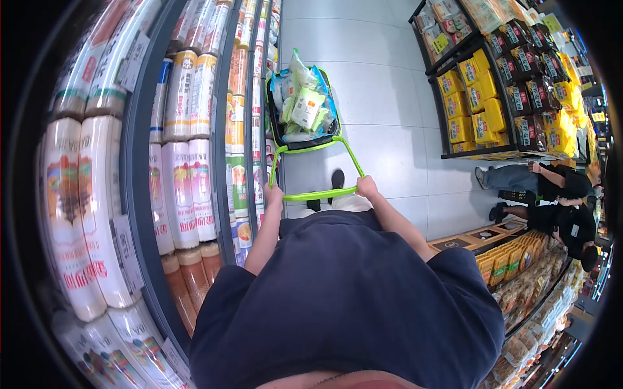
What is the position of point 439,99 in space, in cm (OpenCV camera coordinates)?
(119.5, -91.6, 151.4)

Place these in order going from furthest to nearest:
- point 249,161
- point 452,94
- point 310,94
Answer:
point 452,94 → point 310,94 → point 249,161

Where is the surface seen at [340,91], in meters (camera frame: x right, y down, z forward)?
(0.208, -0.886, 1.577)

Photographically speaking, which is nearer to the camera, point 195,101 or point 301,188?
point 195,101

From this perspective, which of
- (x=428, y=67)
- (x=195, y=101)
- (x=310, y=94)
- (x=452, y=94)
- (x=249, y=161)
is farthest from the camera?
(x=428, y=67)

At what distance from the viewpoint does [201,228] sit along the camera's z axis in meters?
0.411

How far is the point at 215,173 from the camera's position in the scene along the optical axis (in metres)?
0.468

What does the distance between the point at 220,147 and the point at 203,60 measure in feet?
0.873

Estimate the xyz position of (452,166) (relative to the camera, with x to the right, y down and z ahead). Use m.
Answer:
(1.324, -0.251, 1.596)

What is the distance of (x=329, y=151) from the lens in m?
1.493

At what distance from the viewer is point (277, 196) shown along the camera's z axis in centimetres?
62.6

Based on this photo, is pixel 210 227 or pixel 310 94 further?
pixel 310 94

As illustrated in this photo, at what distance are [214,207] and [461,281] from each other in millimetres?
523

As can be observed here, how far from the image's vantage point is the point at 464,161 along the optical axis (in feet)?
5.181

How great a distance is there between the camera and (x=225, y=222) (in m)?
0.488

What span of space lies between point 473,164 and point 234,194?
215.7 cm

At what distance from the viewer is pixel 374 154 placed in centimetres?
158.9

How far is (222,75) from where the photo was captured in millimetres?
462

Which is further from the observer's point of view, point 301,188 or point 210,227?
point 301,188

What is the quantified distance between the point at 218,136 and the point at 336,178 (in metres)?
1.130

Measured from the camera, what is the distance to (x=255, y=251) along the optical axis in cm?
48.8

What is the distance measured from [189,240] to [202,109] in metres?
0.322

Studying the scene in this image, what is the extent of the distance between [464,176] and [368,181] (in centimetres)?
162.6
